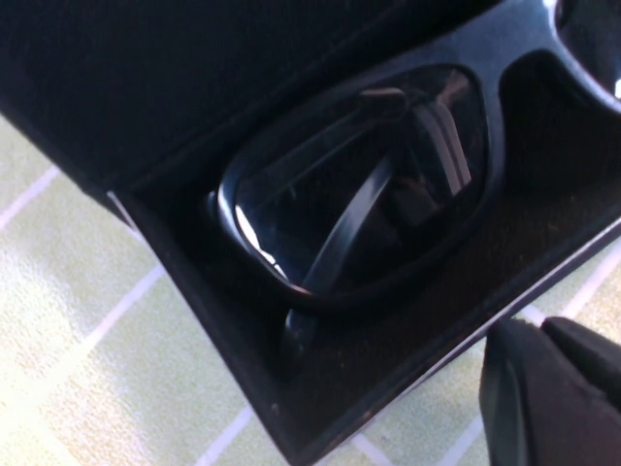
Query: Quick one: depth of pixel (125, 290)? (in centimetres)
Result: 15
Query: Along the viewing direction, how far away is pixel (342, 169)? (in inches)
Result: 4
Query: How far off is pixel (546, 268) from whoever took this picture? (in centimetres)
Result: 10
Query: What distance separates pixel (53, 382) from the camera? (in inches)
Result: 6
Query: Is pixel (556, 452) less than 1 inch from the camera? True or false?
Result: false
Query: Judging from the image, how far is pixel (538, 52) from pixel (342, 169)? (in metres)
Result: 0.04
